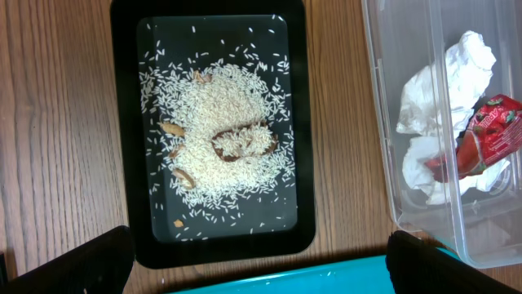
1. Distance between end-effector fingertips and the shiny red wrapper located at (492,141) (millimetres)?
Roughly 339 mm
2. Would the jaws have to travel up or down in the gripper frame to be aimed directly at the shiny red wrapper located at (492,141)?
Down
